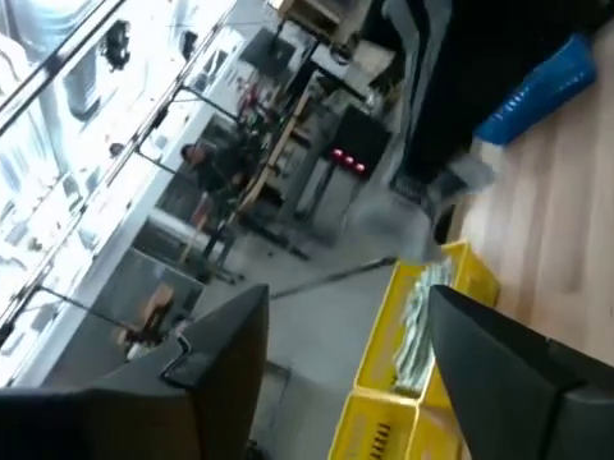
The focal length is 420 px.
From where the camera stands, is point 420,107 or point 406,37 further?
point 406,37

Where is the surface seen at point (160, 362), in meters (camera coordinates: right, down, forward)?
(-0.023, 0.021, 0.064)

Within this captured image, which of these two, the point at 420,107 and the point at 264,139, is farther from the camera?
the point at 264,139

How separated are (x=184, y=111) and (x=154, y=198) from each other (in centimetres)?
88.1

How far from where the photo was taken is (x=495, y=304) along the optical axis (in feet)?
1.24

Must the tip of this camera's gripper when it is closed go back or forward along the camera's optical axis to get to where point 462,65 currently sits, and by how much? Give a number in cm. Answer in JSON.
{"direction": "forward", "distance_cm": 3.7}

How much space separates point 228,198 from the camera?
354.7cm

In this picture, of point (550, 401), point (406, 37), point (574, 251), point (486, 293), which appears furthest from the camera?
point (486, 293)

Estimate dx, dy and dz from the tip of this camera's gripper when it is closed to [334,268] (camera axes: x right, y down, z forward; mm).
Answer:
(195, 274, 3016)

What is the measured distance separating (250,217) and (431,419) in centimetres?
328.2

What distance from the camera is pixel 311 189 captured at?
368.9cm

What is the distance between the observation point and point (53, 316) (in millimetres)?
3510

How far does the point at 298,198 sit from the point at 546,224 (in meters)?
3.06

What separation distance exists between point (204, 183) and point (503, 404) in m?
3.66

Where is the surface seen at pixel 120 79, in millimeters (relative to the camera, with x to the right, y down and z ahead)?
(-1678, -1356, 3786)

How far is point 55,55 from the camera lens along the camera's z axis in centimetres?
311.0

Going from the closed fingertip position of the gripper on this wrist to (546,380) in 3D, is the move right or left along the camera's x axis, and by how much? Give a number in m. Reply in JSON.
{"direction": "right", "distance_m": 0.022}

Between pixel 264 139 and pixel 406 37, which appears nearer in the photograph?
pixel 406 37

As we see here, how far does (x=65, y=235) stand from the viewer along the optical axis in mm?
3650

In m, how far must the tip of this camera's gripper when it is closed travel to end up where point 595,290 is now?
0.27

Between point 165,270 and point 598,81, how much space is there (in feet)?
12.56

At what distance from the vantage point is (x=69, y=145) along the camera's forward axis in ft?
12.04

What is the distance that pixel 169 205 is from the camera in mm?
3962

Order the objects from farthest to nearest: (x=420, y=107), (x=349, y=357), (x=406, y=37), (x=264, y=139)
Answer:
1. (x=264, y=139)
2. (x=349, y=357)
3. (x=406, y=37)
4. (x=420, y=107)

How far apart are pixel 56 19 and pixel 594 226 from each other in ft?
12.15

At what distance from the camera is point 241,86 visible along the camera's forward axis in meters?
4.16

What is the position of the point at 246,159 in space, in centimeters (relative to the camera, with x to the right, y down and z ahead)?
(-51.7, -60.6, 357.3)
